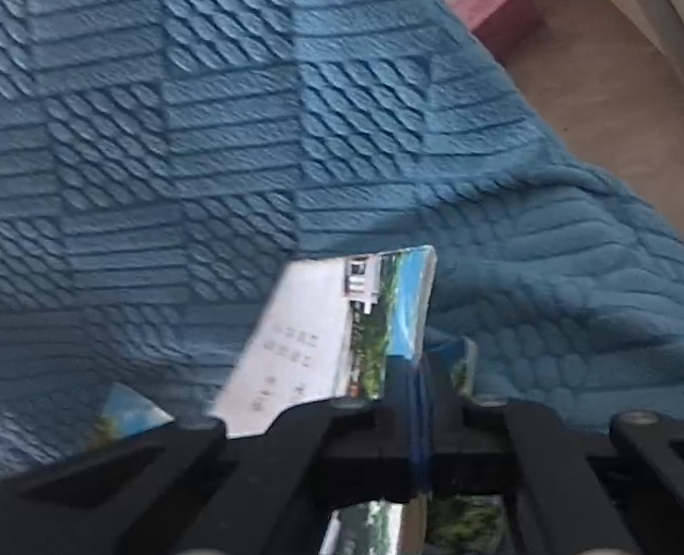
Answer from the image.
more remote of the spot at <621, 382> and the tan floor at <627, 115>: the tan floor at <627, 115>
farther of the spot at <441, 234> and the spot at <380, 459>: the spot at <441, 234>
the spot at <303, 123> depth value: 0.290 m
